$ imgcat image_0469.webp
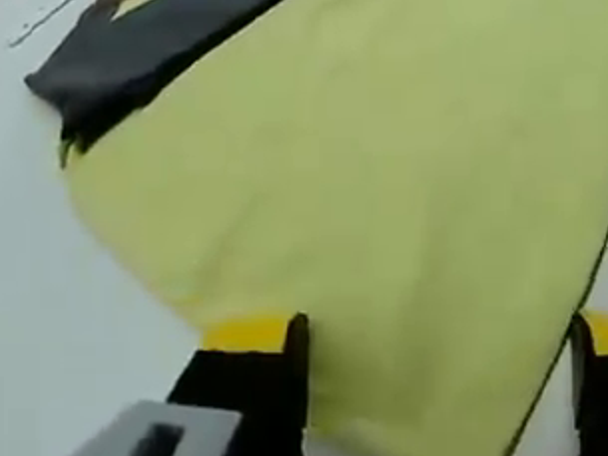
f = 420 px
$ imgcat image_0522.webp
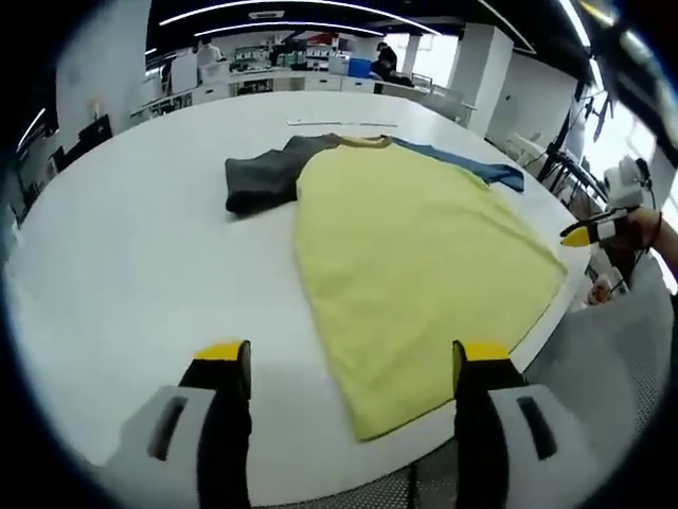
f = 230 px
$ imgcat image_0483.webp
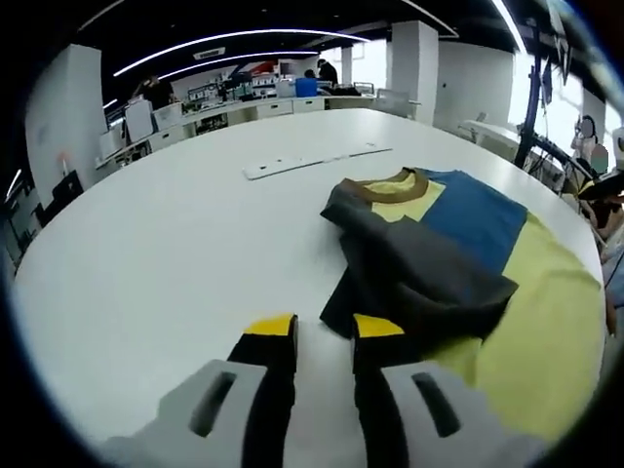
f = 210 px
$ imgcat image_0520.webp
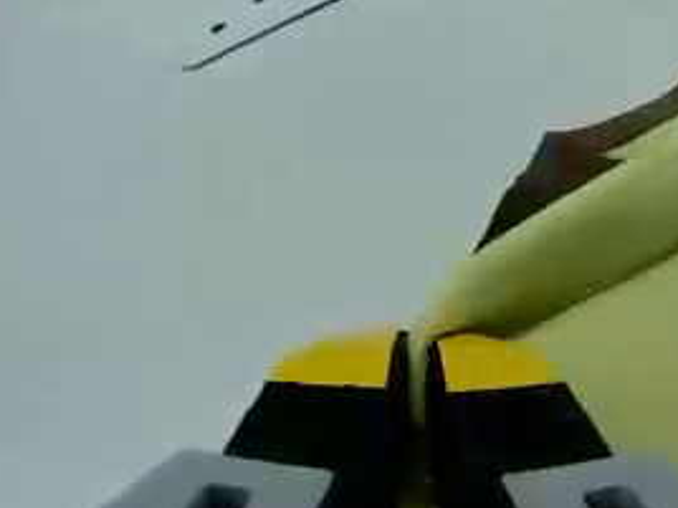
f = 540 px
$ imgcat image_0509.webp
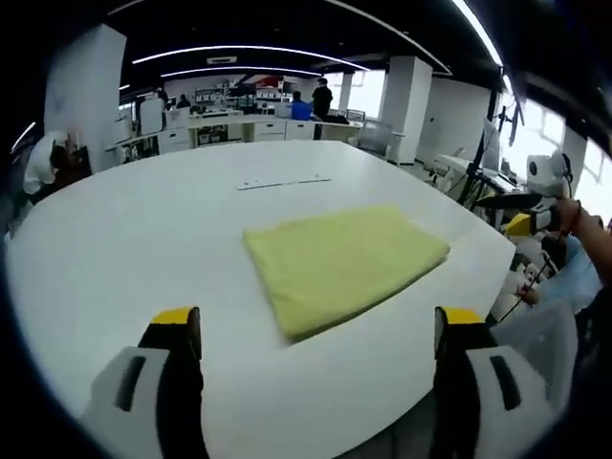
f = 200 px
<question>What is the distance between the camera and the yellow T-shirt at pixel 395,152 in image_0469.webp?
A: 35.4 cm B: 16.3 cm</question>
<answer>B</answer>
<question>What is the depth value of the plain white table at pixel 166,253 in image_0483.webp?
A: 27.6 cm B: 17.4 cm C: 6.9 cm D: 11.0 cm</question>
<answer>B</answer>
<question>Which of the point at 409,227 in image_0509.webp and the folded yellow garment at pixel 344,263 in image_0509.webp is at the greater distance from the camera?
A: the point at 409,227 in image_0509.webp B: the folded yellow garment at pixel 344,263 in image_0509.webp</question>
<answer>A</answer>
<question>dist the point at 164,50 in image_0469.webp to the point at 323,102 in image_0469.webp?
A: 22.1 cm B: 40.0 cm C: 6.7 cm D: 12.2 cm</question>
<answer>D</answer>
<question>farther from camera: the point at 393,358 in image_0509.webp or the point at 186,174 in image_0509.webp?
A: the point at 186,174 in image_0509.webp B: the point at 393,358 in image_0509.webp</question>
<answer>A</answer>
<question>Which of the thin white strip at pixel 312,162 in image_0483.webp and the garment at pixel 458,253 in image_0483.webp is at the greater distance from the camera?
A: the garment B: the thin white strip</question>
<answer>B</answer>
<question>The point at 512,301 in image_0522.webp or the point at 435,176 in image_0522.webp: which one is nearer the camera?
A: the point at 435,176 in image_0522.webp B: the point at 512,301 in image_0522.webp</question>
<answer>B</answer>
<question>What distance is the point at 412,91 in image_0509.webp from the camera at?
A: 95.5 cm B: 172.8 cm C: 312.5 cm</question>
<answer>C</answer>
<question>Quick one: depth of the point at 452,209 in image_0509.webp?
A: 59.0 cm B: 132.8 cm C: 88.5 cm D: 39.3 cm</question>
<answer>A</answer>
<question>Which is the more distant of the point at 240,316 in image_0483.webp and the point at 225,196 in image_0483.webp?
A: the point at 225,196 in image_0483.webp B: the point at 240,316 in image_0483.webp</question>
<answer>A</answer>
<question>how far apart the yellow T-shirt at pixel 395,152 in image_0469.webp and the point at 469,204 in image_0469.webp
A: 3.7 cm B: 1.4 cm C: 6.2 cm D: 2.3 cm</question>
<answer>A</answer>
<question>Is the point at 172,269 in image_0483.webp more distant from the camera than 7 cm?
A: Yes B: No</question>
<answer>A</answer>
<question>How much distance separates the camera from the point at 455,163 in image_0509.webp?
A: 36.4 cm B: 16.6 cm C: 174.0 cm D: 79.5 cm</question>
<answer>C</answer>
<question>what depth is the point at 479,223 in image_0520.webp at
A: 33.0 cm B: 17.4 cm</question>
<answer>B</answer>
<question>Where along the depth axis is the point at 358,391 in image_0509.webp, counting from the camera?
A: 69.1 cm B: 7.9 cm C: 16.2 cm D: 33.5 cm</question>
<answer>C</answer>
